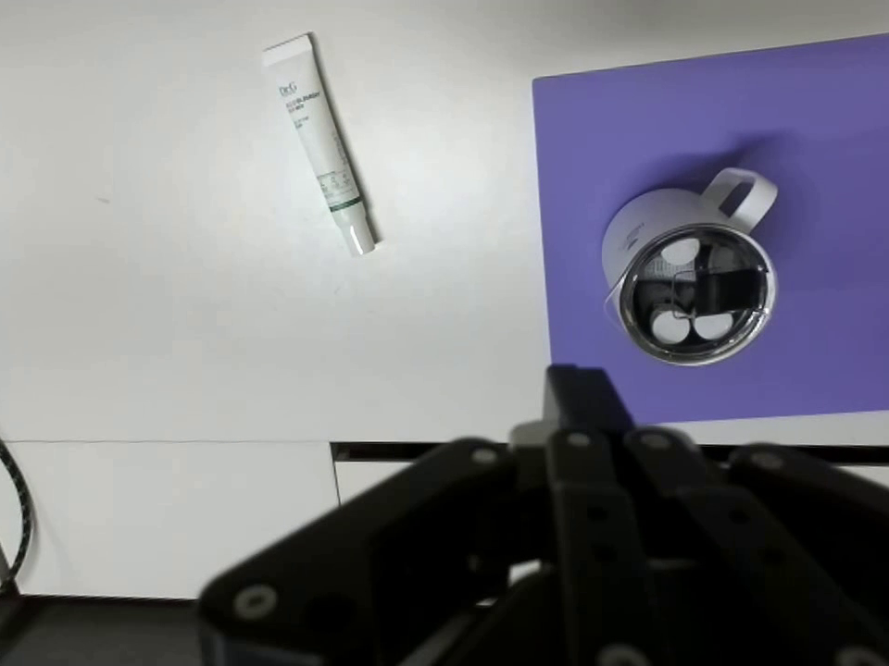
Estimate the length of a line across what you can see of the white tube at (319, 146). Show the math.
True size ≈ 14.1 cm
Endpoints: (286, 42), (355, 254)
Size in pixels = √((355 − 286)² + (254 − 42)²) = 223 px
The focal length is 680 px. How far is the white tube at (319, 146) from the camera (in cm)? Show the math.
Distance = focal length × true size ÷ size in pixels = 680 × 14.1 ÷ 223 = 43.0 cm
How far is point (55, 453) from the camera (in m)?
0.590
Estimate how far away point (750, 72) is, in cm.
41.8
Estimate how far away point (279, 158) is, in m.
0.467
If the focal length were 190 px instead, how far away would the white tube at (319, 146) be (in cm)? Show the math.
Distance = focal length × true size ÷ size in pixels = 190 × 14.1 ÷ 223 = 12.0 cm
